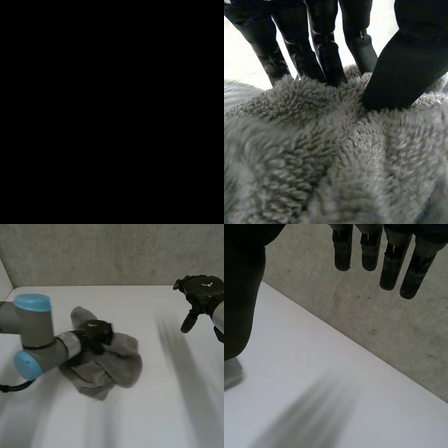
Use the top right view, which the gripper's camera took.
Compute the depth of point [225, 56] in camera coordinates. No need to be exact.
53 centimetres.
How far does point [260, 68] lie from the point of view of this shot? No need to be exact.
60 centimetres.
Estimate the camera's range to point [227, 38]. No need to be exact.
52 centimetres.
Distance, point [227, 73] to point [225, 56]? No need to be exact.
5 centimetres.
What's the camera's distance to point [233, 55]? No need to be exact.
54 centimetres.
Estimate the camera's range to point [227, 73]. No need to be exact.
54 centimetres.
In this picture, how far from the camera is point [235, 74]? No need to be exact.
55 centimetres.
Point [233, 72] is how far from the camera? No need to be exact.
55 centimetres.
